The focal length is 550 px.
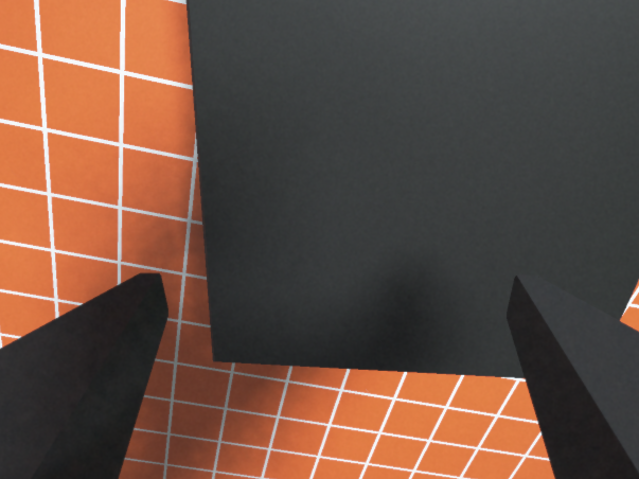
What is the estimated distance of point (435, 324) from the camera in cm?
16.1

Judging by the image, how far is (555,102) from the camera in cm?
12.3

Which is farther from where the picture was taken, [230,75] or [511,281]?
[511,281]

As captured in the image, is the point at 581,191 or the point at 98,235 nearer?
the point at 581,191

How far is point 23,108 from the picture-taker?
17.7cm

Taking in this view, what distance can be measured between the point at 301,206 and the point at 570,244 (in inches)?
2.84

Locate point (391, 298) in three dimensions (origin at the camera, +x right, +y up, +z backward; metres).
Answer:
(0.021, -0.017, -0.156)

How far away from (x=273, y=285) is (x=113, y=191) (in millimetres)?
77

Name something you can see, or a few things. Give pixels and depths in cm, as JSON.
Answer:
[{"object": "box", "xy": [420, 163], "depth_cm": 13.3}]

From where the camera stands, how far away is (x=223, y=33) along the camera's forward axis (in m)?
0.12

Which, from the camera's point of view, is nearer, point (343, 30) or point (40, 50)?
point (343, 30)

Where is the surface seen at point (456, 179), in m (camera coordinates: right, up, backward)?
(0.034, 0.015, -0.135)

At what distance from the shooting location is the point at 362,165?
0.13m

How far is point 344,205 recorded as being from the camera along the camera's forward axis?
139mm

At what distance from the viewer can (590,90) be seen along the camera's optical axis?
0.400ft

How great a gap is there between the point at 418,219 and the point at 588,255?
4.8 cm

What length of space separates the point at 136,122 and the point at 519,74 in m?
0.12

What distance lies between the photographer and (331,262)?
0.15m
